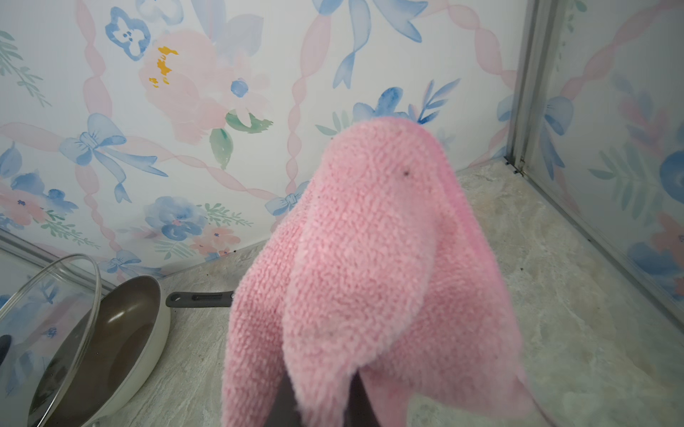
Taking depth into account, the spot at pixel column 155, row 209 and the spot at pixel column 137, row 57 are 32.3 cm apart.
The distance between the lens and the spot at pixel column 137, row 57 is 39.2 cm.
The estimated depth of the spot at pixel column 65, row 245 from the camera is 64.7 cm.
Seen from the camera, of the spot at pixel column 563, row 73 and the spot at pixel column 78, row 259 the further one is the spot at pixel column 78, row 259.
The camera sees the spot at pixel column 155, row 209 at a depth of 59.0 cm.
The distance from the camera to the spot at pixel column 318, row 344 is 6.7 cm.
